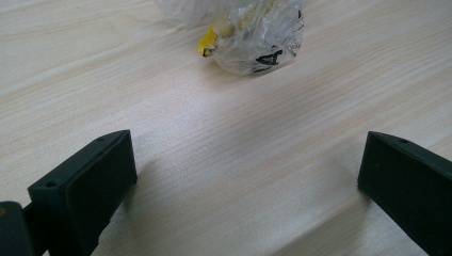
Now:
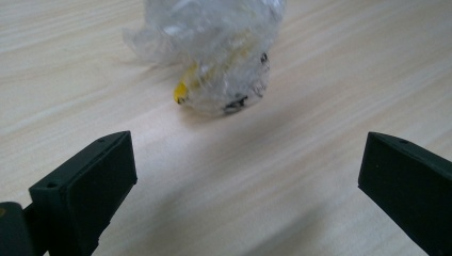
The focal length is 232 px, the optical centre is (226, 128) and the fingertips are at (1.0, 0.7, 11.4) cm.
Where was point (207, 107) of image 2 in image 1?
[237, 60]
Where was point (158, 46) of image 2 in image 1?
[186, 2]
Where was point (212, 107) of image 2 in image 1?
[244, 59]
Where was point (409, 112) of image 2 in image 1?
out of view
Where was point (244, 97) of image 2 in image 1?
[279, 51]
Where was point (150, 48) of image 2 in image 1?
[178, 4]
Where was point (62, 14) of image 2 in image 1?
out of view
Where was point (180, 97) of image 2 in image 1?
[207, 48]
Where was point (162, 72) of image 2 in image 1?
[187, 32]
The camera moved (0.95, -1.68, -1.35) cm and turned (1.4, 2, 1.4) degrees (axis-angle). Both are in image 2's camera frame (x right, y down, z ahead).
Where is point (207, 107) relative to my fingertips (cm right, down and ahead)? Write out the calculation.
Same point in image 1: (237, 60)
Lens distortion: small
Corrected for the turn = (237, 60) rotated by (-1.4, -2, -1.4) degrees = (227, 66)
Disparity in y = 66 - 107 = -41 px
Pixels from centre = 66 - 128 = -62 px
Depth = (focal length × move down - pixels from centre × move ahead) / disparity = (232 × (-1.68) - (-62) × (-1.35)) / (-41) = (-389.76 - 83.7) / (-41) = -473.46 / (-41) = 11.5 cm
Right of the camera = (x - centre x) × depth / focal length = (207 - 226) × 11.5 / 232 = -0.9 cm
Down from the camera = (y - centre y) × depth / focal length = (107 - 128) × 11.5 / 232 = -1.0 cm
From the fingertips = (right, down, depth) - fingertips = (-0.9, -1.0, 11.5) - (1.0, 0.7, 11.4) = (-1.9, -1.7, 0.1) cm
Is that point where the fingertips would close? maybe
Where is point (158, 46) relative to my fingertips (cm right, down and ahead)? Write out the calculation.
Same point in image 1: (186, 2)
Lens distortion: small
Corrected for the turn = (186, 2) rotated by (-1.4, -2, -1.4) degrees = (175, 10)
Disparity in y = 10 - 46 = -36 px
Pixels from centre = 10 - 128 = -118 px
Depth = (focal length × move down - pixels from centre × move ahead) / disparity = (232 × (-1.68) - (-118) × (-1.35)) / (-36) = (-389.76 - 159.3) / (-36) = -549.06 / (-36) = 15.3 cm
Right of the camera = (x - centre x) × depth / focal length = (158 - 226) × 15.3 / 232 = -4.5 cm
Down from the camera = (y - centre y) × depth / focal length = (46 - 128) × 15.3 / 232 = -5.4 cm
From the fingertips = (right, down, depth) - fingertips = (-4.5, -5.4, 15.3) - (1.0, 0.7, 11.4) = (-5.5, -6.1, 3.9) cm
Is that point where the fingertips would close? no
